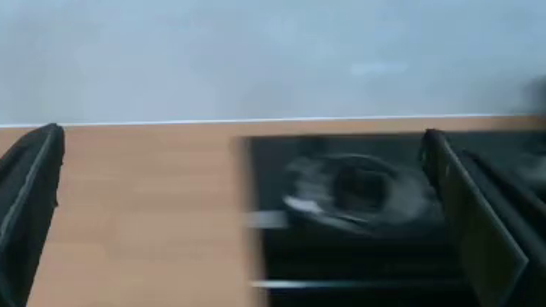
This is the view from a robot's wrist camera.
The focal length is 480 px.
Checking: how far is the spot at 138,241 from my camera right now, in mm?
599 mm

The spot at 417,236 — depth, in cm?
65.2 cm

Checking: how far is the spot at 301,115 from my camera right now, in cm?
87.0 cm

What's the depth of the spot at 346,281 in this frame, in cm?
58.5 cm

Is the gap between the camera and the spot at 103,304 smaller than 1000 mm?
yes

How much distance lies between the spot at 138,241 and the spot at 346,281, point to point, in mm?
265 mm

